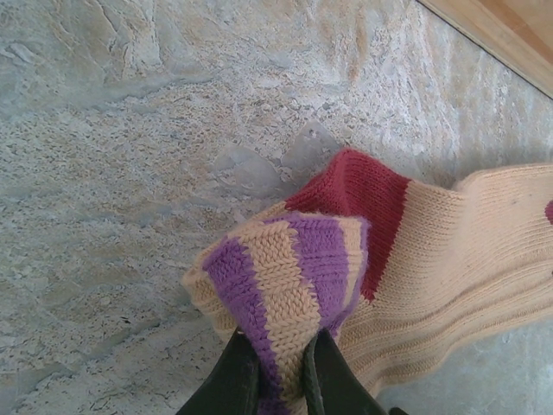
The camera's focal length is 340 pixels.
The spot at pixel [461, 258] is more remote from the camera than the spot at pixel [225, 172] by one inch.
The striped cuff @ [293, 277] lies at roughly three inches from the camera.
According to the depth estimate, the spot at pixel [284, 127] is five inches from the camera.
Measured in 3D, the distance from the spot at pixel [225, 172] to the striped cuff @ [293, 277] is two inches.
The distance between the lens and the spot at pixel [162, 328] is four inches.
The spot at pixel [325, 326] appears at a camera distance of three inches.
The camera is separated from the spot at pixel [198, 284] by four inches.
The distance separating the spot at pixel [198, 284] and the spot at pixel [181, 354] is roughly one inch.
